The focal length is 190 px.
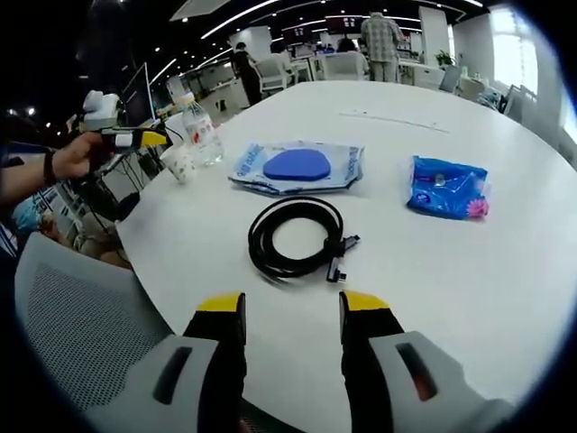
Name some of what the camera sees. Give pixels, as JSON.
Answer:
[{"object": "white round desk", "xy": [469, 289]}, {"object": "limp coiled black cable", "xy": [296, 236]}]

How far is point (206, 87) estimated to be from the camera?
4.21 metres

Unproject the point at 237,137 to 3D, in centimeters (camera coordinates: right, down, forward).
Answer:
(-14.7, -20.6, 47.8)

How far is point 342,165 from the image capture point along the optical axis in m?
0.27

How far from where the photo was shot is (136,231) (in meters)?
0.30

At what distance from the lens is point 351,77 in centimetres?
185.2

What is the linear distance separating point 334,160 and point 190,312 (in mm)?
285

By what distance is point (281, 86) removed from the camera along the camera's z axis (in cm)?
236.2

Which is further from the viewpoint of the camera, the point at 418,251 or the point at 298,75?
the point at 298,75

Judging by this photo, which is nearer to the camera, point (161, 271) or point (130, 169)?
point (161, 271)

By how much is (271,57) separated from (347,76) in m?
1.16

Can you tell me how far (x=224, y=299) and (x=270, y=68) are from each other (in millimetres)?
3082

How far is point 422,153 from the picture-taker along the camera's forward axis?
0.27 meters

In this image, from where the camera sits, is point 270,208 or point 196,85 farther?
point 196,85

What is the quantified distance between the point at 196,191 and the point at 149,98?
484 millimetres

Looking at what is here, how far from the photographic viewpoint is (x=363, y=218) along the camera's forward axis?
20.9 centimetres

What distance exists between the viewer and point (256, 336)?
14.4cm

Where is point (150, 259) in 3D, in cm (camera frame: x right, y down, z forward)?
(-22.7, 7.4, 24.0)
